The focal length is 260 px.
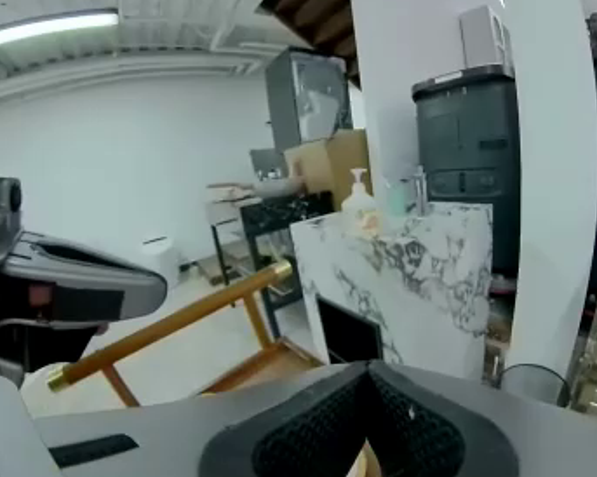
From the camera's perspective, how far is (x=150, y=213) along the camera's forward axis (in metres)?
3.190

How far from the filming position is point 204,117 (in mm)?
3328

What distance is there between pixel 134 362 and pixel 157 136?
2.553 metres

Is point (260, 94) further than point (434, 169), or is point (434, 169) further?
point (260, 94)

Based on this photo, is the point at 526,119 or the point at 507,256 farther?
the point at 507,256

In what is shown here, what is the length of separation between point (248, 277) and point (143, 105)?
11.628 feet

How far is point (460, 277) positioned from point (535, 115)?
0.484 m

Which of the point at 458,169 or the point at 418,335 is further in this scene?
the point at 458,169

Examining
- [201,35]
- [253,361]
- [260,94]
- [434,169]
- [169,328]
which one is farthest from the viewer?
[260,94]

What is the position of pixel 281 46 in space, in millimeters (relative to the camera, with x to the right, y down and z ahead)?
(-326, -2367, 2904)

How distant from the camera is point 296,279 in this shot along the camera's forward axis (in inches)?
60.44

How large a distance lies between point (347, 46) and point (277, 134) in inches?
49.67

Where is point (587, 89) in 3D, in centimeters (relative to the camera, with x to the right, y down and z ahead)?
(64.8, -36.7, 32.5)

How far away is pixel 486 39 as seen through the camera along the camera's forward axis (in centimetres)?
136.4

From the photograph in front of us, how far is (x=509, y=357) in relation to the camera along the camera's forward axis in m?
0.674

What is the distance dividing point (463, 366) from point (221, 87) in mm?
3961

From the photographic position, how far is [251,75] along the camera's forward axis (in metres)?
3.512

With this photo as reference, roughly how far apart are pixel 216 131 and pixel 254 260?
2.792 meters

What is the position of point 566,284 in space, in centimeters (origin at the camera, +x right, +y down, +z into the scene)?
(72.2, 13.4, 47.8)

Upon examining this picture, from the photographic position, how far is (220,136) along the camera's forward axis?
346.1cm

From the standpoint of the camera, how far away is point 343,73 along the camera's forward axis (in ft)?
6.794

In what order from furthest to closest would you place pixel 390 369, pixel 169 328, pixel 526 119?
pixel 526 119 → pixel 169 328 → pixel 390 369

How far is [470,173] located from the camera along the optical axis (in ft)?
3.057
